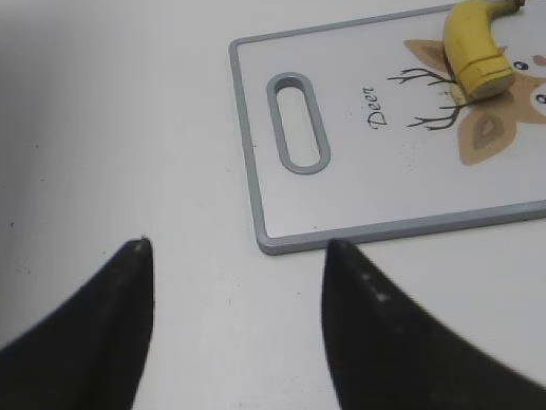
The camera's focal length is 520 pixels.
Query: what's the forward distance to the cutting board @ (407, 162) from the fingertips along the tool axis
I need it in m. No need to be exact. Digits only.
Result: 0.26
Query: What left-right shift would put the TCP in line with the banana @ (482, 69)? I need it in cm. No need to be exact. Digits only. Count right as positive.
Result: +19
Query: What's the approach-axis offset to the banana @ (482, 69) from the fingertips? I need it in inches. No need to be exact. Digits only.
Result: 12
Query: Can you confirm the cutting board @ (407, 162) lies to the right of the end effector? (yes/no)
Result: yes
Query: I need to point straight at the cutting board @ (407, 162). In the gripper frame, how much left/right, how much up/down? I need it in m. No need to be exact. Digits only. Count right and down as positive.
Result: [+0.13, +0.08]
